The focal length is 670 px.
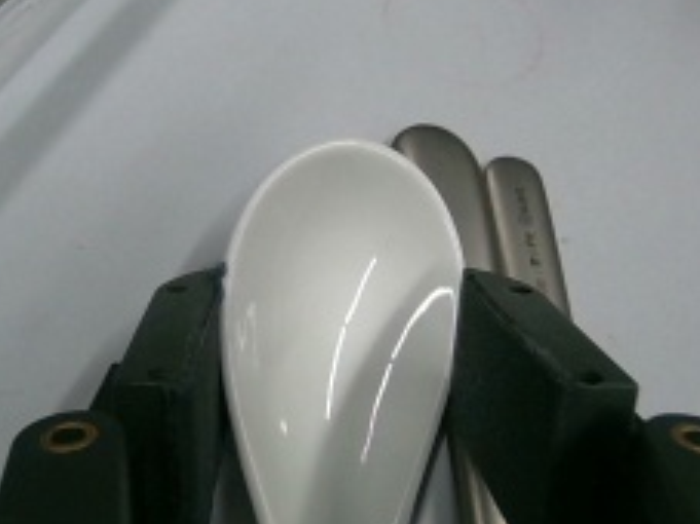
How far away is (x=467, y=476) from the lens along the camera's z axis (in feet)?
0.313

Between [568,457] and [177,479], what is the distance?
4.1 centimetres

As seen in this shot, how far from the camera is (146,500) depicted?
0.220ft

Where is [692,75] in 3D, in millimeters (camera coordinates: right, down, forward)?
(81, -44, 169)

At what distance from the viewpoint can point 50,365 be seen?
106 mm

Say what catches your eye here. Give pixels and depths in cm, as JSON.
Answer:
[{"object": "white spoon", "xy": [343, 362], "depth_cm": 9.5}]

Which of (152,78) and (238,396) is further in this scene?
(152,78)

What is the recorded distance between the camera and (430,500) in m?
0.095

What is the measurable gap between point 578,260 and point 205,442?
8.9 centimetres

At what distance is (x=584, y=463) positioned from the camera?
7.1 centimetres

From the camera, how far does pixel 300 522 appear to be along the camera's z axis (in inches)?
3.40

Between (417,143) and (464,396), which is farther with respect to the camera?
(417,143)

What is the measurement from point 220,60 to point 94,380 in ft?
0.248

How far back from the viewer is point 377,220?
10.1cm

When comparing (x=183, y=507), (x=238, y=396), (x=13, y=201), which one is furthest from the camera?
(x=13, y=201)

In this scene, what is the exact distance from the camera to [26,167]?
0.123 metres

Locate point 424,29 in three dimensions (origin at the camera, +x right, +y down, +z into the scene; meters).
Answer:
(0.017, -0.055, 0.160)
